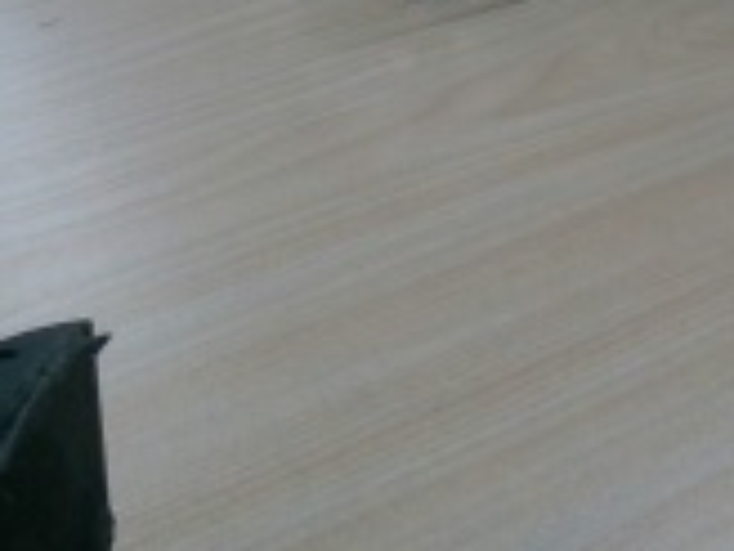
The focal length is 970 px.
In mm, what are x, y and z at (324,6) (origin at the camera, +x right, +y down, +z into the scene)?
(-16, -104, 380)

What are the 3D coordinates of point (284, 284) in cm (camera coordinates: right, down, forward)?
(-2.1, 0.2, 24.8)

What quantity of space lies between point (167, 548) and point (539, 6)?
26.0 centimetres

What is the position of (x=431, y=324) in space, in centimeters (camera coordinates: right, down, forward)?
(1.6, 1.2, 23.2)

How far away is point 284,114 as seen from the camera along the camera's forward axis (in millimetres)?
317

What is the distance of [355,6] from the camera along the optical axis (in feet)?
1.24

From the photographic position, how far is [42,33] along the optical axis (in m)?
0.38

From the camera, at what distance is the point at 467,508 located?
18.8cm

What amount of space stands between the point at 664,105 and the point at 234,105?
13.9cm

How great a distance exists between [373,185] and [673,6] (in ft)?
0.51

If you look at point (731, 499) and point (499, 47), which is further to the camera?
point (499, 47)

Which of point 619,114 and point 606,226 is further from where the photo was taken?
point 619,114

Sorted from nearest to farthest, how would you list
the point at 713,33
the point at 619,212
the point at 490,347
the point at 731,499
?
the point at 731,499 → the point at 490,347 → the point at 619,212 → the point at 713,33

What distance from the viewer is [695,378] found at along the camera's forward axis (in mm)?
213

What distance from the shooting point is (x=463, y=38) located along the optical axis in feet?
1.16

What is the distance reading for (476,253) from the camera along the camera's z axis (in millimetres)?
254

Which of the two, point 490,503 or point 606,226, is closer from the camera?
point 490,503

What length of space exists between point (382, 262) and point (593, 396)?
0.224 feet

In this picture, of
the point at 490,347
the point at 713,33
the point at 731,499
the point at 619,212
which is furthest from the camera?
the point at 713,33

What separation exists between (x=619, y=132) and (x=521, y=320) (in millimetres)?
93

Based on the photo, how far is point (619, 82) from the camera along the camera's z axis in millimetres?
321

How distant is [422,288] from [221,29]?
17.5cm

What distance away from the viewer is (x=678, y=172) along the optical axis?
0.28 meters
